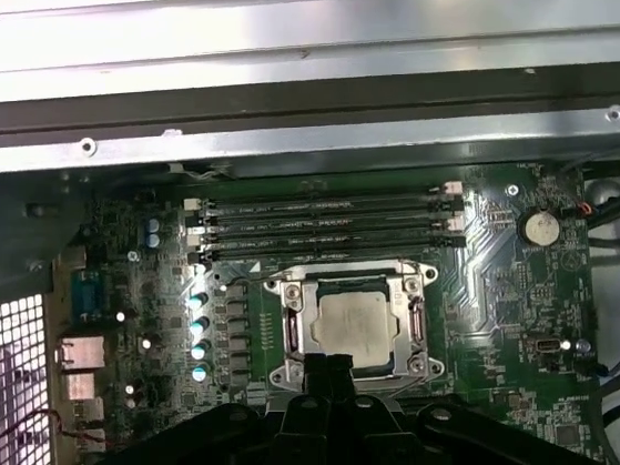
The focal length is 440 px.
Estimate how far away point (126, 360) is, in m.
0.26
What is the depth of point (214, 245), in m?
0.26
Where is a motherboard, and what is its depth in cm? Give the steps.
Location: (447, 275)
Endpoints: (67, 315), (592, 311)
Apparent size = √((592 - 67)² + (315 - 311)²) = 525 px
Real size ≈ 30.3 cm
Distance = focal length × real size / apparent size = 440 × 30.3 / 525 = 25.4 cm
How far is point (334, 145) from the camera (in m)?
0.12
